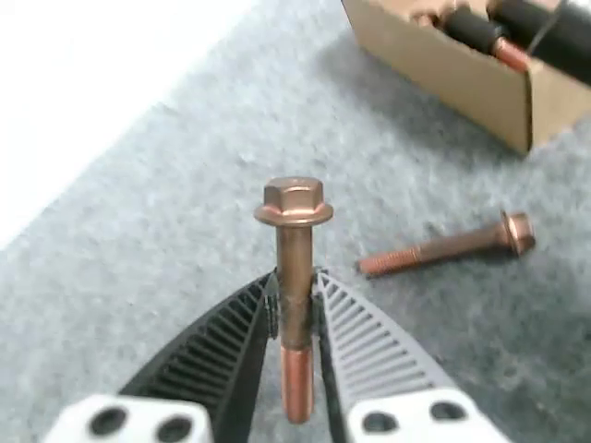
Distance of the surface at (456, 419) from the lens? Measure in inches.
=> 2.9 inches
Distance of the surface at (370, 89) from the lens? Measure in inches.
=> 11.4 inches
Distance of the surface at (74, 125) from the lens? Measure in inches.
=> 14.6 inches
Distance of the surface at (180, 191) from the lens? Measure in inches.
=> 12.6 inches
